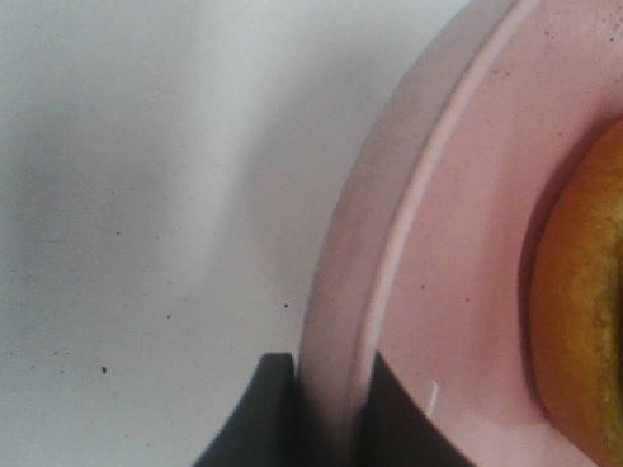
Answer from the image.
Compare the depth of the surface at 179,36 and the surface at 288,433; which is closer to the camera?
the surface at 288,433
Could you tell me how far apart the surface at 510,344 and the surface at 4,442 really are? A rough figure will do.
about 13 cm
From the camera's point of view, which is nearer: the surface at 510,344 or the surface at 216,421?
the surface at 510,344
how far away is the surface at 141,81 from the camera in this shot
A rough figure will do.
about 18 cm
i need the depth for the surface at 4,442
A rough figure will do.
about 17 cm
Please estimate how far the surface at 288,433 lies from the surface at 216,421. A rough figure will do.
about 11 cm
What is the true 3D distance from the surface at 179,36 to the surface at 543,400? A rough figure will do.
about 14 cm
